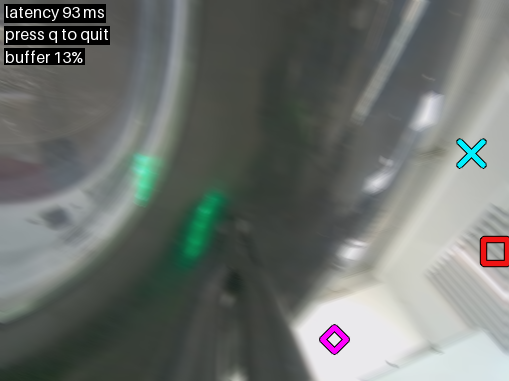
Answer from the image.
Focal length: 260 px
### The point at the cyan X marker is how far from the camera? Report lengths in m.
1.83

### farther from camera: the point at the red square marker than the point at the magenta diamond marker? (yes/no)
no

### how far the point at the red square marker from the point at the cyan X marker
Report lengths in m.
0.68

